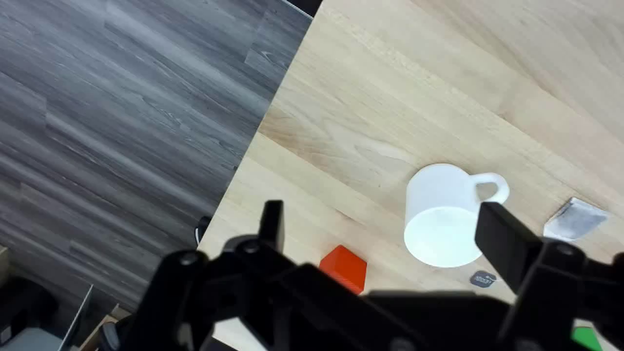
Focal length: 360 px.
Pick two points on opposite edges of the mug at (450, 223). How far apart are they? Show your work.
Physical size ≈ 10.5 cm
Edge pixels: (442, 266), (462, 169)
Size in pixels = √((462 - 442)² + (266 - 169)²) = 99 px
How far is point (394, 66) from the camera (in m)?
0.363
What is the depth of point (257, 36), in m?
1.302
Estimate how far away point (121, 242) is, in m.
2.138
